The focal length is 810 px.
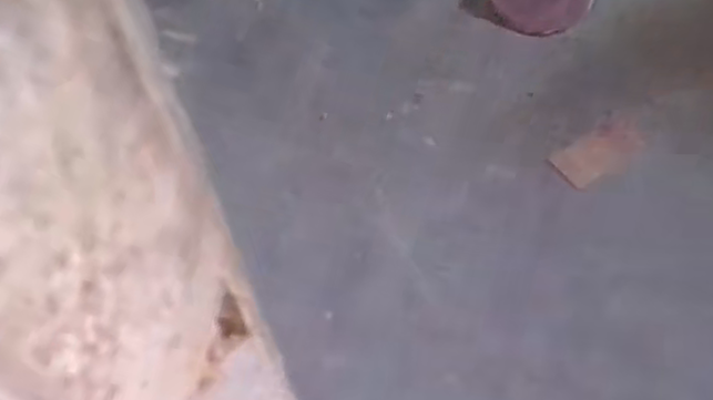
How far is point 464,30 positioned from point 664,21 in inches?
7.41

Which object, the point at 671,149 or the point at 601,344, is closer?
the point at 601,344

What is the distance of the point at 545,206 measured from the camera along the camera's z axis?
2.148ft

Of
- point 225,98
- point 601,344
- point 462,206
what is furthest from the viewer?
point 225,98

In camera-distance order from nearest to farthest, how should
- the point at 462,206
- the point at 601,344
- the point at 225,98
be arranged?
the point at 601,344 < the point at 462,206 < the point at 225,98

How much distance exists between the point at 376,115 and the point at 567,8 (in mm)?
219

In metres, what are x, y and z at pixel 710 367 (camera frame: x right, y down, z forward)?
(0.252, 0.120, 0.577)

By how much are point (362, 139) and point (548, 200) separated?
169 mm

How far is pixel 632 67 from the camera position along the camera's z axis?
734 mm

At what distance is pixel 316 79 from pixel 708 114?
354 millimetres

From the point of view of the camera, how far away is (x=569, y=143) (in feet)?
2.258

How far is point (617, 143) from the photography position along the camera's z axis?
0.684 metres

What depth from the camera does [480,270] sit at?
24.69 inches

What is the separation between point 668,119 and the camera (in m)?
0.700

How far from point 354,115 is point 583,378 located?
0.305 m

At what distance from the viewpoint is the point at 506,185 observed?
2.196ft

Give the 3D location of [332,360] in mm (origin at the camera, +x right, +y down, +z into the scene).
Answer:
(-18, 118, 602)

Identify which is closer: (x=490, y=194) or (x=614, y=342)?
(x=614, y=342)

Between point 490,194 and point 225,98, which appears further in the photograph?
point 225,98

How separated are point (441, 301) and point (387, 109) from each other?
0.203m

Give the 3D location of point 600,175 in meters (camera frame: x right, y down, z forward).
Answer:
(0.201, -0.020, 0.665)

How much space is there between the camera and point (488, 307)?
608 millimetres

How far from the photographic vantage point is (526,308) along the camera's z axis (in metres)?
0.604
